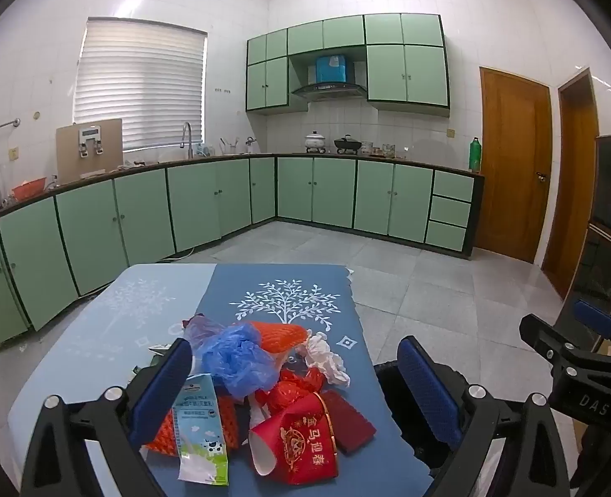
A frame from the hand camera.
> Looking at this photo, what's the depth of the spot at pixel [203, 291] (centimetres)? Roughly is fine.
Around 51 centimetres.
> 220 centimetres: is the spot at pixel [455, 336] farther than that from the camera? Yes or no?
No.
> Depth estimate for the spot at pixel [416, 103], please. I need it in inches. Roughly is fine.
Around 74 inches.
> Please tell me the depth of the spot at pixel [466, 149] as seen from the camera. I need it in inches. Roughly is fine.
Around 83 inches.
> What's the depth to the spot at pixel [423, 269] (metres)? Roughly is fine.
Around 1.79 metres.
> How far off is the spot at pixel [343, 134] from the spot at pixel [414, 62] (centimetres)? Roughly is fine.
Around 122 centimetres.
